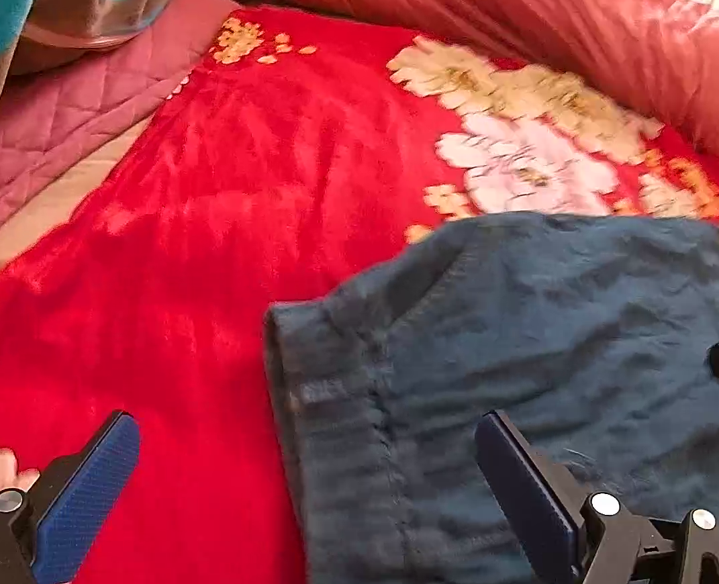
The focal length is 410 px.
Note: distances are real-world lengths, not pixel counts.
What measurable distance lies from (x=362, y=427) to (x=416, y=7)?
518mm

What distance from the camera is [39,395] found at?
0.150 metres

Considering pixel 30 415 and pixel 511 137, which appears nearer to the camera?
pixel 30 415

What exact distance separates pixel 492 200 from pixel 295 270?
5.78 inches

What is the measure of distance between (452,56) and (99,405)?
1.503 ft

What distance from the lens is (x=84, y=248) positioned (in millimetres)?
186

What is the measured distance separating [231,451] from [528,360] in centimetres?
13.5

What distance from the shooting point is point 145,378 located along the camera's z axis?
16.6 centimetres

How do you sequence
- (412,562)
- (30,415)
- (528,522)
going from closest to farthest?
1. (528,522)
2. (412,562)
3. (30,415)

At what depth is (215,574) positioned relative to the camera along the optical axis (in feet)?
0.387

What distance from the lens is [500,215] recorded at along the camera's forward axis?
8.98 inches

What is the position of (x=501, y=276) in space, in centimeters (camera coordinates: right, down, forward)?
(7.3, -0.8, 20.4)

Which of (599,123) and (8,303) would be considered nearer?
(8,303)

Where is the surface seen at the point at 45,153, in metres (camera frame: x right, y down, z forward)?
(-0.253, -0.119, 0.254)

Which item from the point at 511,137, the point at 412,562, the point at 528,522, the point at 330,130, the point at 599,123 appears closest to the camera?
the point at 528,522

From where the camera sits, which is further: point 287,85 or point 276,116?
point 287,85

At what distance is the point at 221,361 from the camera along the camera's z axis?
177 mm

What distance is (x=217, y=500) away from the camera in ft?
0.451

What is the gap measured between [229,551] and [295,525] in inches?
1.07

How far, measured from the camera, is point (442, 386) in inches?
6.57

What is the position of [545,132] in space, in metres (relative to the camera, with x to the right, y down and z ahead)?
(0.178, -0.148, 0.340)

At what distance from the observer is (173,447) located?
5.83 inches

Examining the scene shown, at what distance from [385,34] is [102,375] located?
1.440 feet
